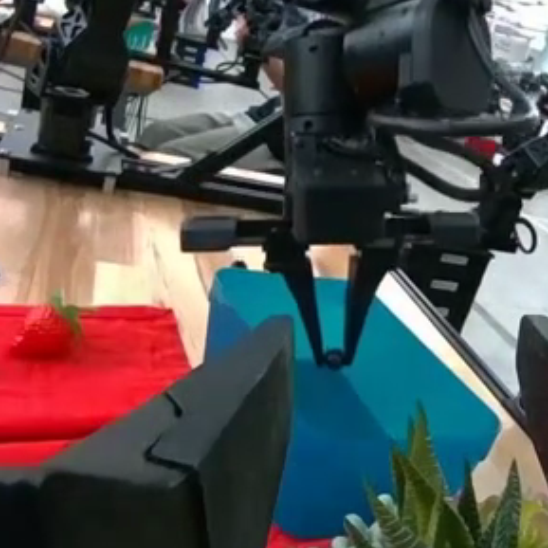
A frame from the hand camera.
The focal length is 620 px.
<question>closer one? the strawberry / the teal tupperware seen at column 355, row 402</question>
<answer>The strawberry</answer>
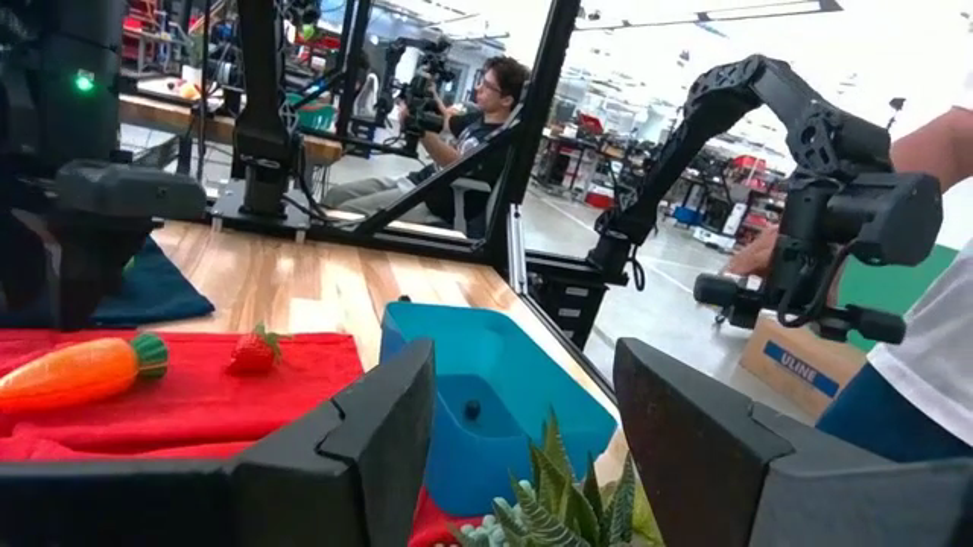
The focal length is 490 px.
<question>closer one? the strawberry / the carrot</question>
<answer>The carrot</answer>
